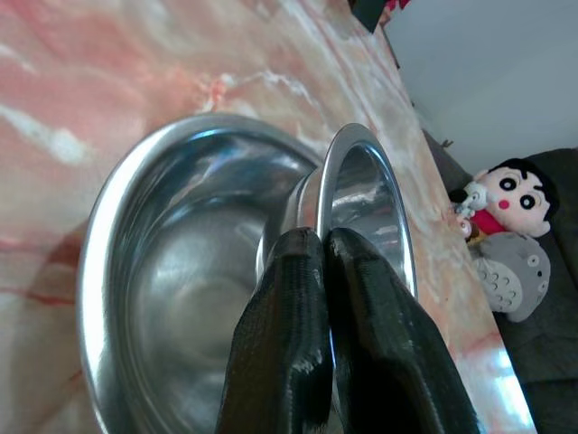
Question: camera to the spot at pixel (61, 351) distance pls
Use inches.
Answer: 4.5 inches

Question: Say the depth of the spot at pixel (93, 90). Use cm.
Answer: 17.1 centimeters

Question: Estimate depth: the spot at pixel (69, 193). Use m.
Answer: 0.140 meters

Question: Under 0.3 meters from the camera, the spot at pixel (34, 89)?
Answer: yes

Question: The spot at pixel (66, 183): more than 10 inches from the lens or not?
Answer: no

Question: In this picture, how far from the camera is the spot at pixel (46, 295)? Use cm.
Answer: 11.9 centimeters

